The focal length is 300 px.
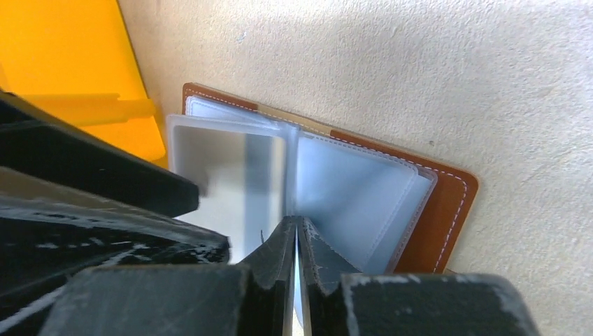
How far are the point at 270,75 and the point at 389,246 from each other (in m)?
0.094

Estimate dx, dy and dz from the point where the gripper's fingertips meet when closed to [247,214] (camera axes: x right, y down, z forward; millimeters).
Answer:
(-26, -5, 6)

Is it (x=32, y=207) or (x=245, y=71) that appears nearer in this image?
(x=32, y=207)

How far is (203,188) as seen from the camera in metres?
0.154

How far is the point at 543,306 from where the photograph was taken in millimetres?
103

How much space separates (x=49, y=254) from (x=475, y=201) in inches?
5.12

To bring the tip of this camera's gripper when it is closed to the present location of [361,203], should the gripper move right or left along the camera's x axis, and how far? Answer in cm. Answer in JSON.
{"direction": "right", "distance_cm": 2.7}

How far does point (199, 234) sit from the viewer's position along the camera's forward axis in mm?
101

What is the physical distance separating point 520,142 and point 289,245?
81 millimetres

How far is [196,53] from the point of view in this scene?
6.68 inches

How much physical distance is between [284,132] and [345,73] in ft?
0.124

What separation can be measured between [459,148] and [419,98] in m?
0.023

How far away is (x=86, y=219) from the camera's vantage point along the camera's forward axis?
75mm

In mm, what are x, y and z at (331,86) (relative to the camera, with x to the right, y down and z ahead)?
(12, -36, 128)

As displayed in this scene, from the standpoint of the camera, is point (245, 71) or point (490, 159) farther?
point (245, 71)

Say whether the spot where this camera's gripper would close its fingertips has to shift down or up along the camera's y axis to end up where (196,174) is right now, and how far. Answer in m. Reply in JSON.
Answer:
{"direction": "up", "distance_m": 0.025}

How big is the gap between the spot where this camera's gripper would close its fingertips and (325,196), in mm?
23

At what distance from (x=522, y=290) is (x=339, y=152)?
0.271 ft

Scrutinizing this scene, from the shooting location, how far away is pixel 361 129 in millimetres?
125

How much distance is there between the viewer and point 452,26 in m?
0.099

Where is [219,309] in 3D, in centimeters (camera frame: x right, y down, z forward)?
(-0.8, 1.4, 3.1)

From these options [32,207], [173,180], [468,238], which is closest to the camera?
[32,207]

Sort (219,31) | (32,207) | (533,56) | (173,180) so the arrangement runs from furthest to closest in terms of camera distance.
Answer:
(219,31)
(173,180)
(533,56)
(32,207)

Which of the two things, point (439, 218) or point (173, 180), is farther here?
point (173, 180)

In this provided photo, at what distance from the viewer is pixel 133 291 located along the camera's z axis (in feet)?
0.104

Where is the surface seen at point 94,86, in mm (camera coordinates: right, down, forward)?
(-127, -52, 183)

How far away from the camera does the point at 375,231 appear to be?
127 mm
